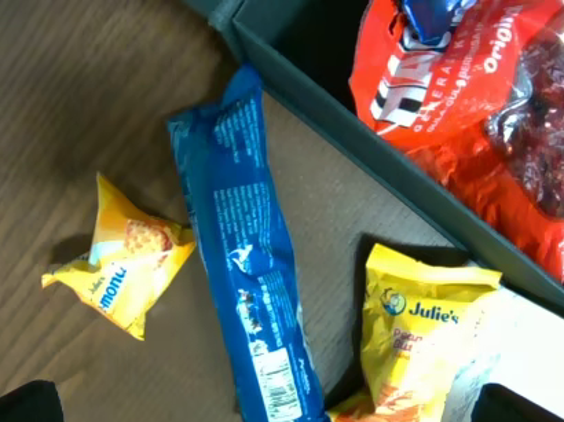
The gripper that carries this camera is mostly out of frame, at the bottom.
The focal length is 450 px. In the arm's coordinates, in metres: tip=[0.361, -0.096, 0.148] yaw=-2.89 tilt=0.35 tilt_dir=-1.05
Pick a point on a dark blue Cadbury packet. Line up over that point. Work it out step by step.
Dark blue Cadbury packet: pixel (218, 132)
Going straight down, the gripper lands at: (285, 287)
Error right in the picture ≈ -0.032 m
Error up in the picture ≈ 0.073 m
Picture right, in the arm's axes = (cos(yaw), sin(yaw)) = (cos(-2.89), sin(-2.89)) = (-0.969, -0.249)
Picture up, in the arm's axes = (-sin(yaw), cos(yaw)) = (0.249, -0.969)
Move = error right × picture right + error up × picture up = -0.032 × (-0.969, -0.249) + 0.073 × (0.249, -0.969) = (0.049, -0.063) m
Target = tip + move = (0.361, -0.096) + (0.049, -0.063) = (0.410, -0.159) m
Distance to move = √(0.049² + (-0.063)²) = 0.080 m
Lined up to begin with (within 0.02 m)? 0.080 ≥ 0.02, so no
